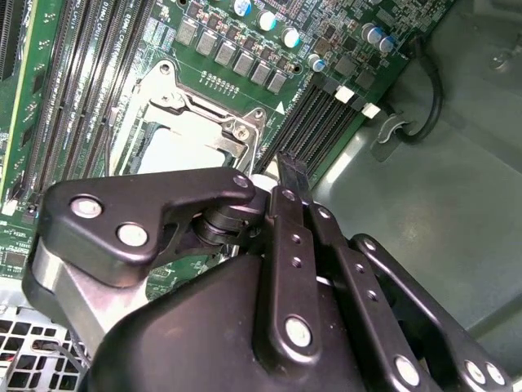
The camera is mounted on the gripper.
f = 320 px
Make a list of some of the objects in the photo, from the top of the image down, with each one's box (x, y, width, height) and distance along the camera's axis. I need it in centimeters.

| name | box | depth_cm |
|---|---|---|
| green motherboard | [0, 0, 453, 278] | 16.0 |
| black memory slot | [24, 0, 62, 193] | 14.2 |
| black memory slot | [83, 0, 71, 178] | 18.7 |
| black memory slot | [42, 1, 73, 188] | 14.5 |
| silver cylindrical capacitor | [257, 10, 19, 21] | 15.2 |
| silver cylindrical capacitor | [361, 23, 22, 22] | 16.4 |
| silver cylindrical capacitor | [281, 27, 19, 21] | 15.9 |
| silver cylindrical capacitor | [378, 36, 17, 17] | 16.9 |
| black cable | [381, 37, 63, 108] | 16.0 |
| silver cylindrical capacitor | [307, 54, 19, 18] | 16.8 |
| black memory slot | [255, 83, 64, 89] | 19.2 |
| black cable | [104, 121, 9, 56] | 17.6 |
| black cable | [42, 343, 45, 35] | 26.3 |

